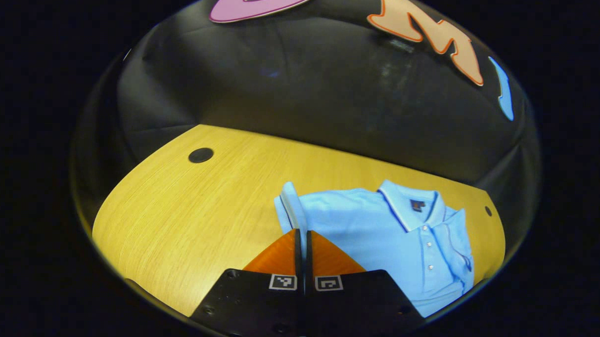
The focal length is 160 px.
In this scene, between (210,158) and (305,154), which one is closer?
(210,158)

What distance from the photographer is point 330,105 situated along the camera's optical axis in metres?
0.270

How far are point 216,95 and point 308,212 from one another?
33.7cm

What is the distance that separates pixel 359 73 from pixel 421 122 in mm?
170

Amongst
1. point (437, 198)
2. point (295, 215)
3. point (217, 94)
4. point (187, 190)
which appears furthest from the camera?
point (217, 94)

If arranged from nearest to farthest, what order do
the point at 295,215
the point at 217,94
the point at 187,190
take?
the point at 295,215
the point at 187,190
the point at 217,94

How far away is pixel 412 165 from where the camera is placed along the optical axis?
317 millimetres

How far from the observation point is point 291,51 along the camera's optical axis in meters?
0.206

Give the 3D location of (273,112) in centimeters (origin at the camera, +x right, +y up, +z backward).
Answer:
(-5.5, 13.1, -30.3)

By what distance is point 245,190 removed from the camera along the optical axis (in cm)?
20.5

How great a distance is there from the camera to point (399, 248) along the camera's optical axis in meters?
0.157

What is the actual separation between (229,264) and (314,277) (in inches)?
4.10

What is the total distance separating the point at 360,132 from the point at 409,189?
16.3 cm

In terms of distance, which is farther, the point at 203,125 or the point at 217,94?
the point at 203,125

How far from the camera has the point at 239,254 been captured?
0.130 meters

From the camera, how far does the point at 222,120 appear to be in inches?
13.24

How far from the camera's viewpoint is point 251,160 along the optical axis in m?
0.263

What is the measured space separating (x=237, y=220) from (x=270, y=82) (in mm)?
270

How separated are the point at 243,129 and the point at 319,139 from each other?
179mm

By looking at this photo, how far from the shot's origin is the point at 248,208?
0.596ft

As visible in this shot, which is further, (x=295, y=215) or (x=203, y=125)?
(x=203, y=125)

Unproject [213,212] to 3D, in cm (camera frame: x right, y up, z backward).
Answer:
(-10.6, -6.1, -16.6)

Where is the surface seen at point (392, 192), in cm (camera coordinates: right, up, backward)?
(16.0, -4.7, -23.6)
